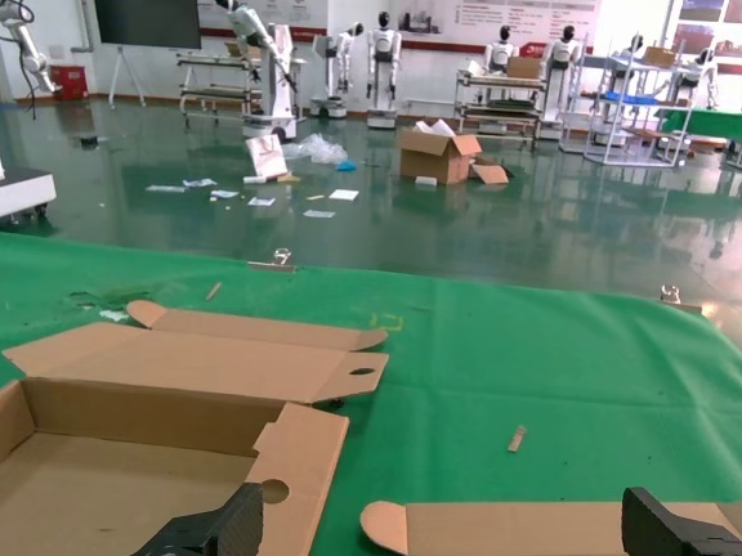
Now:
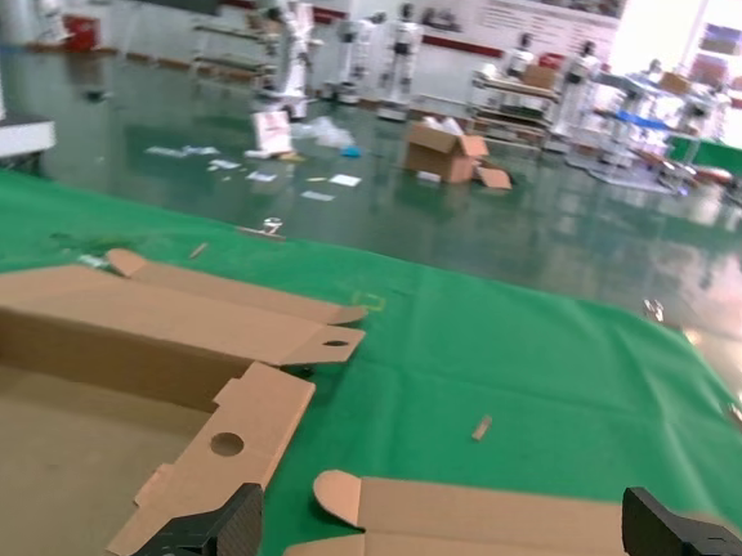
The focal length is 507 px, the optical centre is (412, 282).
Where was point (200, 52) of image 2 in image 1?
[185, 85]
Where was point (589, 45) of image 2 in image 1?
[569, 30]
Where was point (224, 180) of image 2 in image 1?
[225, 210]
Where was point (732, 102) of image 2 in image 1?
[719, 67]
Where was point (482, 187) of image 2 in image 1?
[480, 184]
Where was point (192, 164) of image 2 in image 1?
[192, 197]
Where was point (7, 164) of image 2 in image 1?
[11, 221]
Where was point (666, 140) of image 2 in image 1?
[657, 114]
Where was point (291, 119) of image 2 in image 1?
[283, 140]
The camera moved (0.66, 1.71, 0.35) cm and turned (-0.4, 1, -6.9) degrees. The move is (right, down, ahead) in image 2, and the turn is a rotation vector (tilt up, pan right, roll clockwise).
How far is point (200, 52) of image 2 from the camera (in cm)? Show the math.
In image 1: (185, 85)
Lens distortion: small
Corrected for the turn = (185, 85) rotated by (0.4, -1, 6.9) degrees = (200, 53)
Shift in y = 53 - 52 = 1 px, too small to triangulate
Depth by eye: about 556.5 cm
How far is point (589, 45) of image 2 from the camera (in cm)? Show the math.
In image 1: (569, 30)
Lens distortion: small
Corrected for the turn = (569, 30) rotated by (0.4, -1, 6.9) degrees = (589, 47)
Shift in y = 47 - 45 = 2 px, too small to triangulate
Depth by eye: about 513.9 cm
